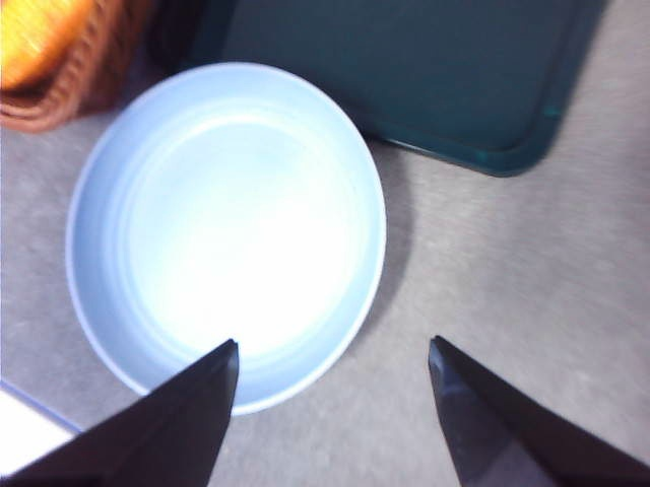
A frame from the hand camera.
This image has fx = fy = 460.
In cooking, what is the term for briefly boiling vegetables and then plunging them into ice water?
Blanching
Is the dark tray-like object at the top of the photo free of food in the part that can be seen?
Yes, it looks empty.
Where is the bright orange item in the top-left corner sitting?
It is sitting in a brown woven basket.
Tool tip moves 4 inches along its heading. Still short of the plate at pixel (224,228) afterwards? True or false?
true
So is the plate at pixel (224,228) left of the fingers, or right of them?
left
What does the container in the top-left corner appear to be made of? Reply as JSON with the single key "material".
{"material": "wicker"}
